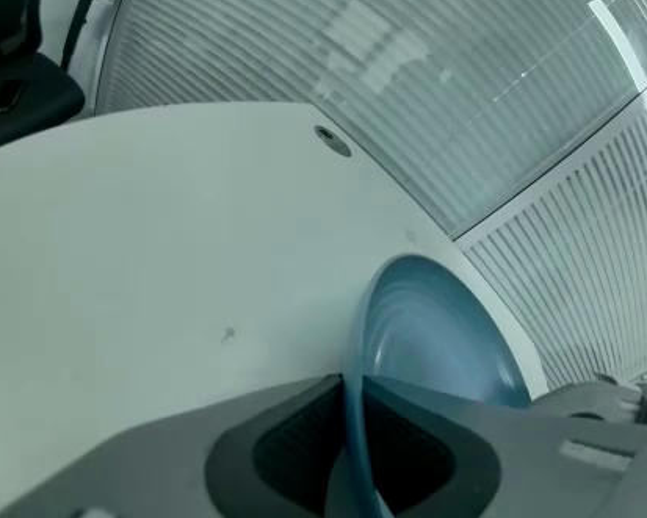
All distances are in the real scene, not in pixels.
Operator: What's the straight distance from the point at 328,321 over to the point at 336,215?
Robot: About 107 mm
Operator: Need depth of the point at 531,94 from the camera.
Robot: About 268 mm
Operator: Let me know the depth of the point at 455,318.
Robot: About 202 mm
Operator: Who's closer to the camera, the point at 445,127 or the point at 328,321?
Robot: The point at 328,321
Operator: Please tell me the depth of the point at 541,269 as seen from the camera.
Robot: About 413 mm
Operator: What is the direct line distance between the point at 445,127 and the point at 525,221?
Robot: About 255 mm
